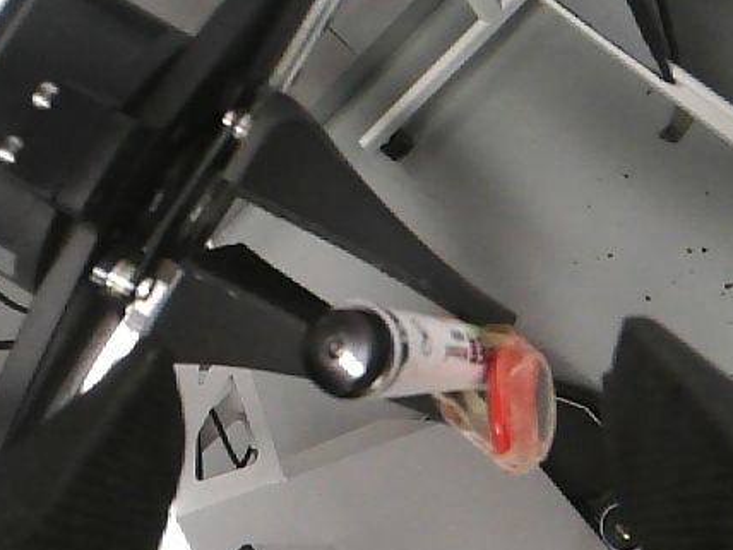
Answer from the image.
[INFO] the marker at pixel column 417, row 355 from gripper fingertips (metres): 0.040
